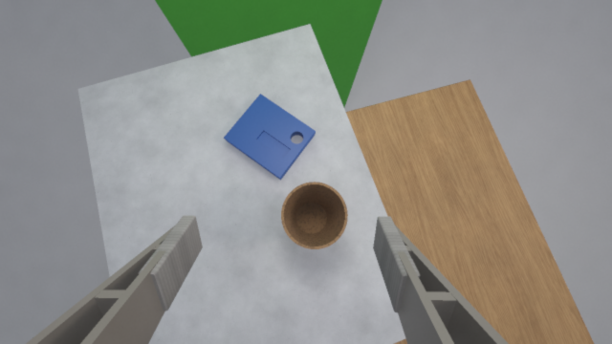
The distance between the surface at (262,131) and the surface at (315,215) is 158 mm.
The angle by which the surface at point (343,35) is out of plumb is 0 deg.
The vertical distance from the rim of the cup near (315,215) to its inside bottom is 95 mm.
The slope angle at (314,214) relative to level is 0 deg.
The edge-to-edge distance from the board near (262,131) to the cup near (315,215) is 49 mm.
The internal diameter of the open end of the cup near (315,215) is 72 mm.
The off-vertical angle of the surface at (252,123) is 90 deg.
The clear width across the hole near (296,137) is 21 mm.
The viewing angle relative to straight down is 12 deg.
